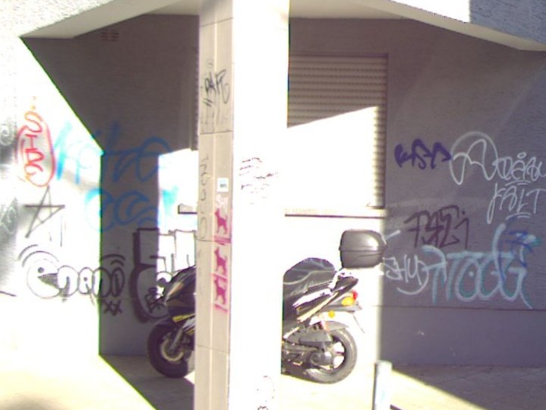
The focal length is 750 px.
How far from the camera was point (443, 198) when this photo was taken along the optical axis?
6.65 metres

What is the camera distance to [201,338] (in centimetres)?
460

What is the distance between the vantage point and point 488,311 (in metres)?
6.63

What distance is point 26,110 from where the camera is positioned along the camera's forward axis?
7.24 metres

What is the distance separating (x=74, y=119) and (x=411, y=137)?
9.98 ft

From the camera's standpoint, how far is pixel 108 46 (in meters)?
7.12

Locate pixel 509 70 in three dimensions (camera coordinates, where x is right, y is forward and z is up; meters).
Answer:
(2.13, 6.57, 1.17)

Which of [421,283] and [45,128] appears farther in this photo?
[45,128]

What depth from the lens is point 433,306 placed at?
263 inches

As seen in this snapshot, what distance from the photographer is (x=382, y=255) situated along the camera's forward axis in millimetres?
5954

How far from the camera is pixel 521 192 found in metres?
6.54

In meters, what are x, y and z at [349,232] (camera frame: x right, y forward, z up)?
(0.61, 5.90, -0.21)

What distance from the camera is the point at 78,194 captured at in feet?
23.5

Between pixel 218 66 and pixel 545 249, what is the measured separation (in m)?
3.58

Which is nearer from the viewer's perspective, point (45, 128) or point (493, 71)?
point (493, 71)

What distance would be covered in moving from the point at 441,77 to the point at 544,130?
1.03 meters

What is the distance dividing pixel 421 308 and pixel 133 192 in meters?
2.79

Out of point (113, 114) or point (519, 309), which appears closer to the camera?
point (519, 309)

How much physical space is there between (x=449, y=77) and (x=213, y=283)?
325 centimetres

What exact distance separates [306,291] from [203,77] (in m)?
1.93

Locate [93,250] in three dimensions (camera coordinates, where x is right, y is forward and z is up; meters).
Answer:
(-1.58, 7.16, -0.40)
